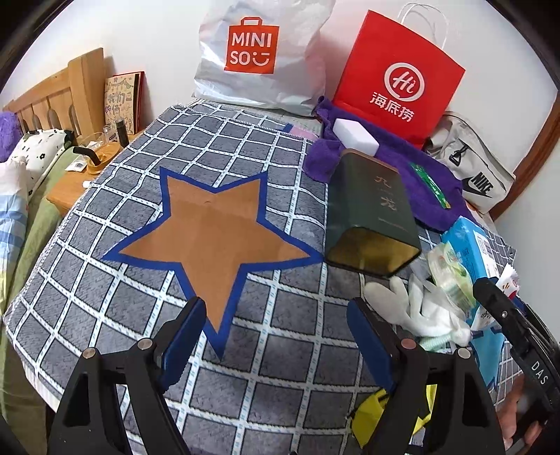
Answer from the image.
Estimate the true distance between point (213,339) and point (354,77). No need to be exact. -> 18 inches or so.
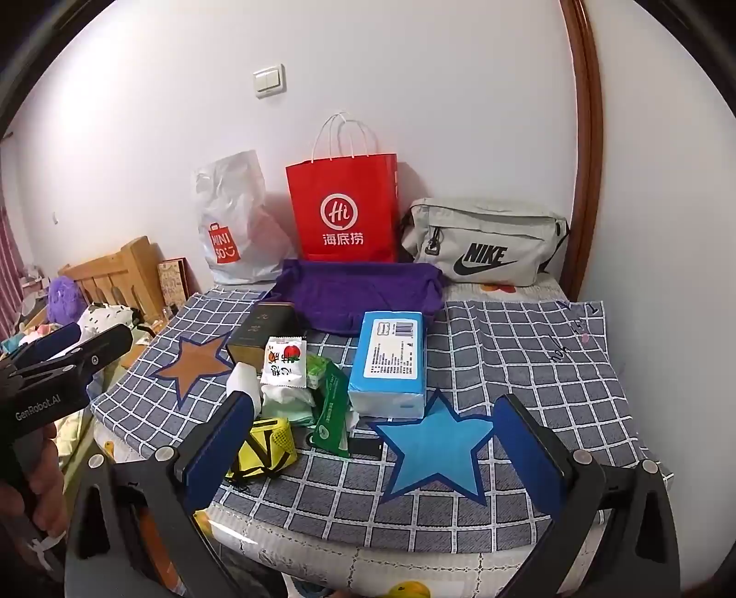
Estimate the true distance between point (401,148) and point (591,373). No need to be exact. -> 24 inches or so.
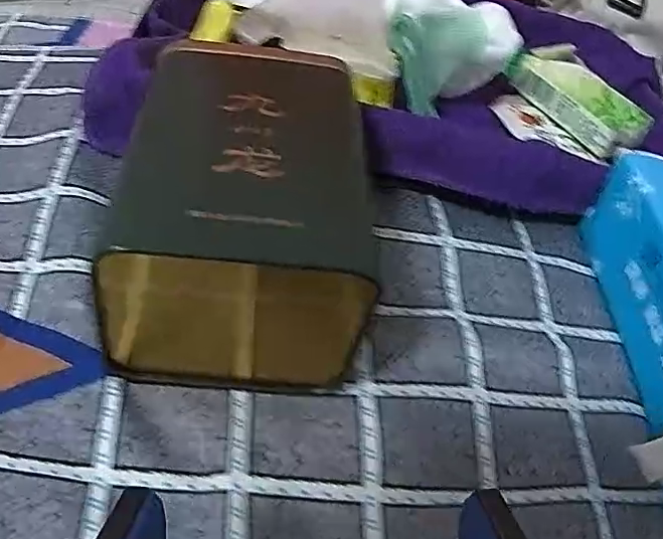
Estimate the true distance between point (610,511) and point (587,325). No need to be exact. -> 4 inches or so.
